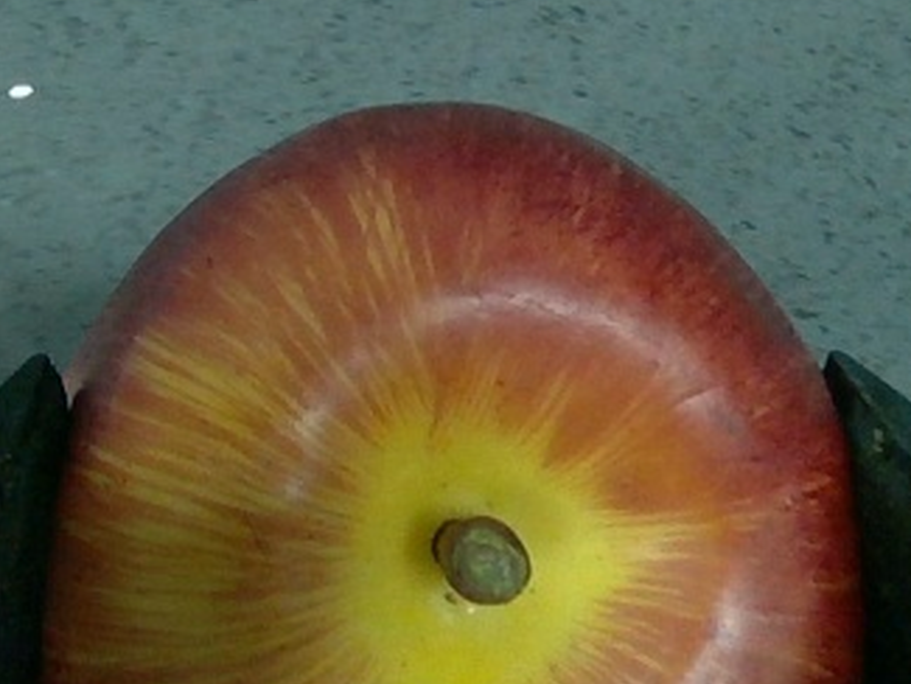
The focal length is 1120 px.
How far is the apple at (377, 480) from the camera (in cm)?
8.7
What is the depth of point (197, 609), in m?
0.08
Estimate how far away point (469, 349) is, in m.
0.08
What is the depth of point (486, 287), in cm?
8.5
